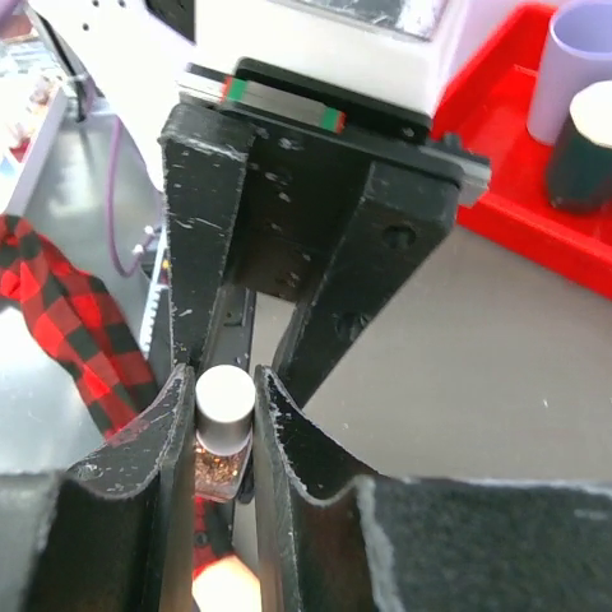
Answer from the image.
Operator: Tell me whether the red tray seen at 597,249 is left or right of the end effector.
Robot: right
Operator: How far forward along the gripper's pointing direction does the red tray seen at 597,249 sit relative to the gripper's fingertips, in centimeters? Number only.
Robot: 24.2
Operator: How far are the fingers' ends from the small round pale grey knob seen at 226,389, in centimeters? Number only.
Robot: 2.4
